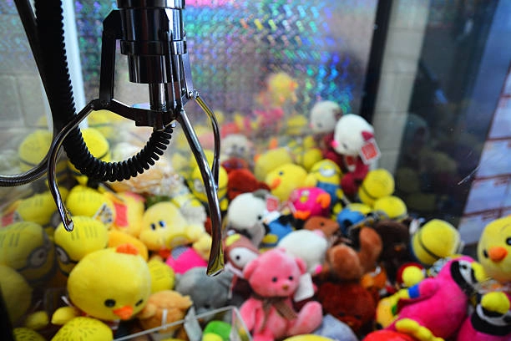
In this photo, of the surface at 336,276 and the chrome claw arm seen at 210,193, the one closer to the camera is the chrome claw arm seen at 210,193.
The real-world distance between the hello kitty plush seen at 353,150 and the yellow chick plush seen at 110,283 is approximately 57 centimeters.
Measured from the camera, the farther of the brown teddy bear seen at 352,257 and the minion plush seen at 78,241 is the brown teddy bear.
